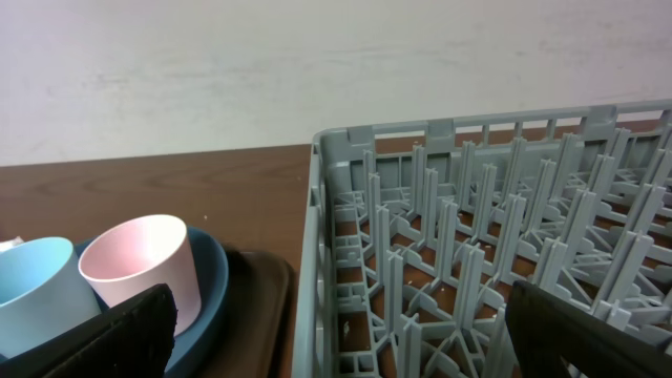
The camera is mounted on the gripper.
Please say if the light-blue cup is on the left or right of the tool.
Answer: left
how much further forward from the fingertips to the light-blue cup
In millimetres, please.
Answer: 105
